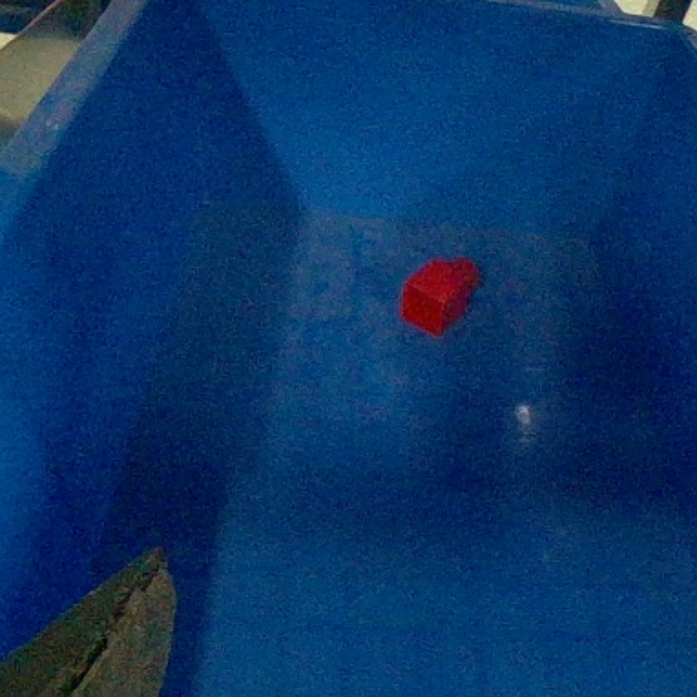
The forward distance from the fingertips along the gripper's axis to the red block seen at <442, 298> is 14.8 in.
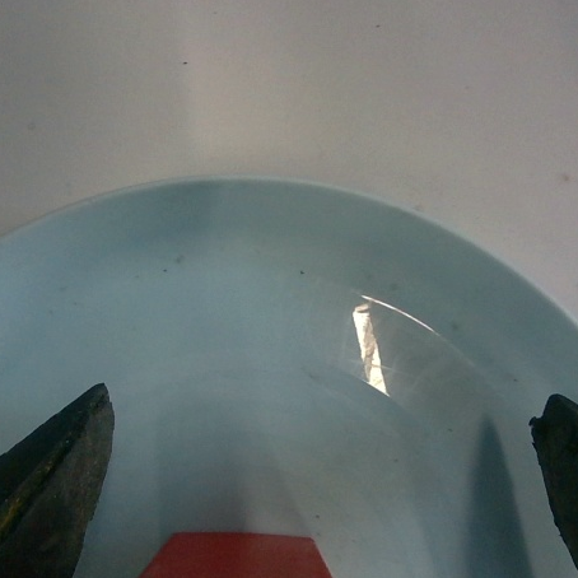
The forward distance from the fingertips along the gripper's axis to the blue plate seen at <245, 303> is 1.1 in.
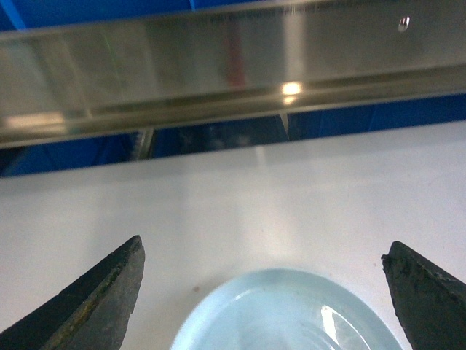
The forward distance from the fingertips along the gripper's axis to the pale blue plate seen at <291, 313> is 3.2 in.
